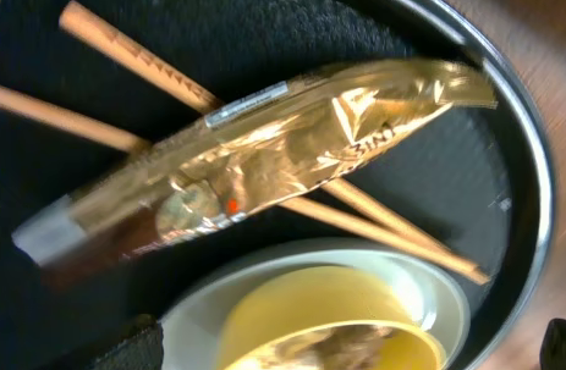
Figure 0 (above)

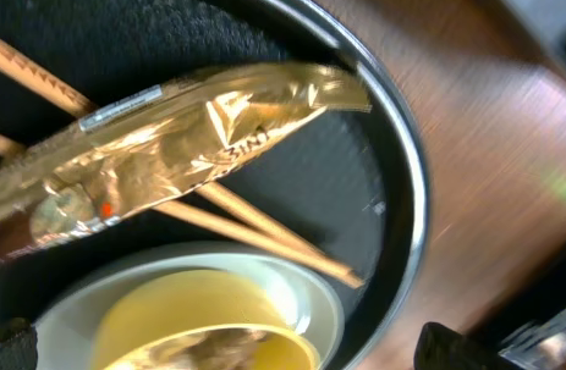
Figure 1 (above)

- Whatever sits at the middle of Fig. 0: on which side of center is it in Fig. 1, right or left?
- left
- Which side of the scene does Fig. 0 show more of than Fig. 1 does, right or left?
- left
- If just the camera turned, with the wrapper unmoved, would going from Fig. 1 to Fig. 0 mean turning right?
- no
